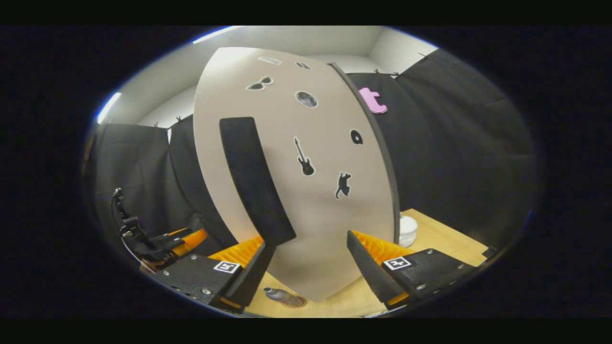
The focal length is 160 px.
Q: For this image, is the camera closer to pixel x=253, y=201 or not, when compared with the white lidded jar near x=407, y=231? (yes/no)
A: Yes
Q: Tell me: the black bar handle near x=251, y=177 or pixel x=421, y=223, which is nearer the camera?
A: black bar handle near x=251, y=177
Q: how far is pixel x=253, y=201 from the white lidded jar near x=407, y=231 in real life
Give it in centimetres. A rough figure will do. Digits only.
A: 59
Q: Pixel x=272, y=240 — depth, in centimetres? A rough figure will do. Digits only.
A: 12
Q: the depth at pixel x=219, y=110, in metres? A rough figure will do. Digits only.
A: 0.12
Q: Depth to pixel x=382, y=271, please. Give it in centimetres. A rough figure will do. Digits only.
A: 6
